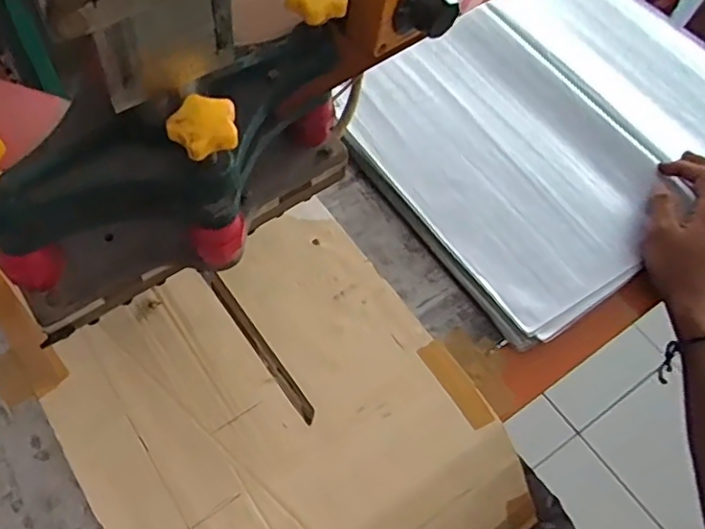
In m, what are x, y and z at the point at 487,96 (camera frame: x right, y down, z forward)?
(0.136, -0.173, 0.646)

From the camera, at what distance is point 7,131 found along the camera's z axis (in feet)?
1.47

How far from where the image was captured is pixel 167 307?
51.8 cm

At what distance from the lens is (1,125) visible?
44.5cm

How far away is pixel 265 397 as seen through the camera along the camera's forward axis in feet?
1.60

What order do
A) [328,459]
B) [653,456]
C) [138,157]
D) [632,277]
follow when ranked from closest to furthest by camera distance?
[138,157]
[328,459]
[632,277]
[653,456]

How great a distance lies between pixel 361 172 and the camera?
0.60m

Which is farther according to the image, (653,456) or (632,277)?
(653,456)

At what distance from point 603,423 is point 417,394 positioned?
2.936 ft

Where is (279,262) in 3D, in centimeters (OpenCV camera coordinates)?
(-6.9, -0.2, 55.0)

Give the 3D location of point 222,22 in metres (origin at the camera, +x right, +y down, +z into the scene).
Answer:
(-0.066, -0.122, 0.299)

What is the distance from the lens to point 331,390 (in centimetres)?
50.1

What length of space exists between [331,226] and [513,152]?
0.638 ft

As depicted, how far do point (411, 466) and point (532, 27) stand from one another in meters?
0.49

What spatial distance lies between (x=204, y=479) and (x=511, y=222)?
35.0 centimetres

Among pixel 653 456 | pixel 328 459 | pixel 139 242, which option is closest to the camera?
pixel 139 242

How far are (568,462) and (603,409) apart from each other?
0.528 feet

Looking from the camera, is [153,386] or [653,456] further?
[653,456]

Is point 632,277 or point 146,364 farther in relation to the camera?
point 632,277

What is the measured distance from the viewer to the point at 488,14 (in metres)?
0.69

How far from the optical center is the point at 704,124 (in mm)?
645

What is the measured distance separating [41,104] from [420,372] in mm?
380

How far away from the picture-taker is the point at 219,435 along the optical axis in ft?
1.55
